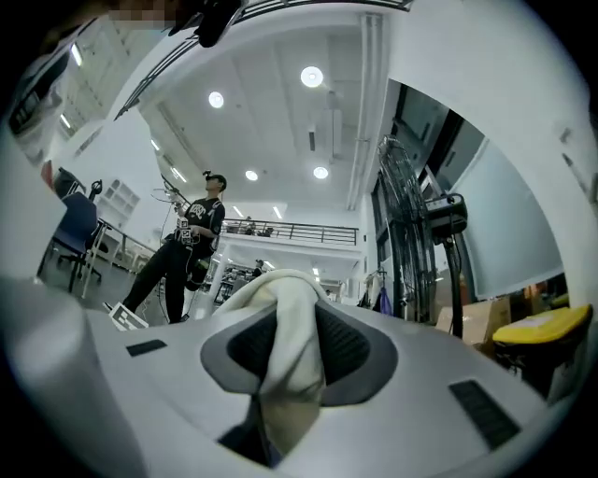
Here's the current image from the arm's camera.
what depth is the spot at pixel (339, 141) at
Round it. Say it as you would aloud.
Fourteen feet
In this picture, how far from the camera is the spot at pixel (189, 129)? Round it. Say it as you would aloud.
Thirteen feet
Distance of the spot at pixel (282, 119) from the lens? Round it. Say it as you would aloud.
Thirteen feet
